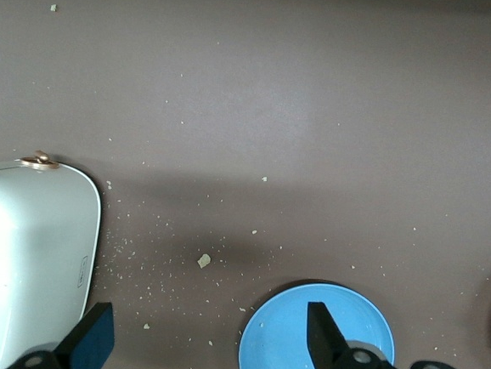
### Which is closer to the hand's fingertips, the white appliance or the blue plate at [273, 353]?
A. the blue plate
B. the white appliance
B. the white appliance

